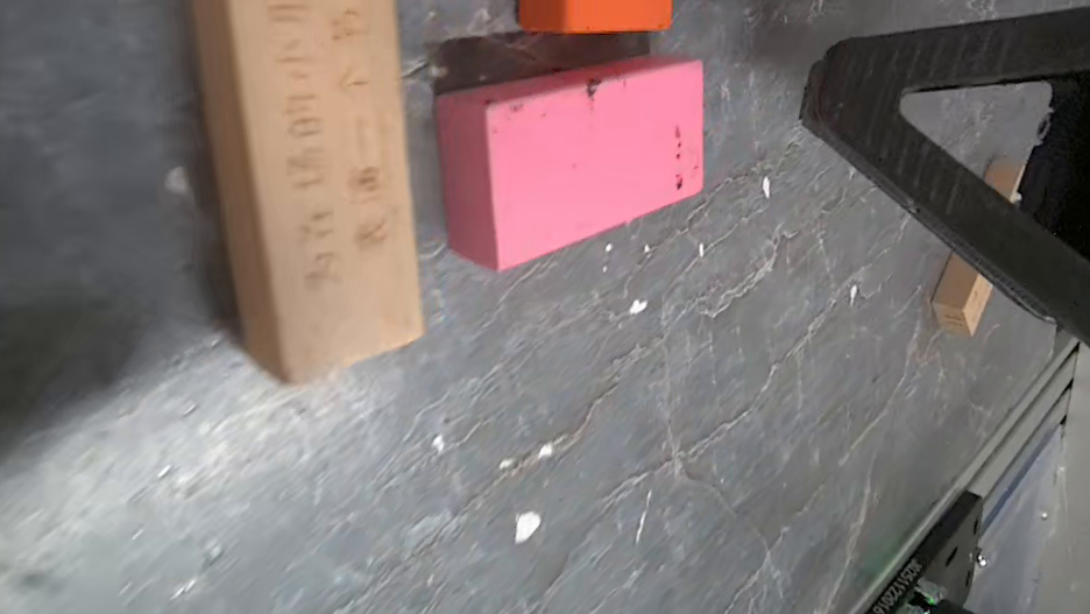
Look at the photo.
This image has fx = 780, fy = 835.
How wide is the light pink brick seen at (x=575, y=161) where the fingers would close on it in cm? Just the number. 2.9
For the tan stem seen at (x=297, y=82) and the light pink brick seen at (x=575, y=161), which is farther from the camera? light pink brick
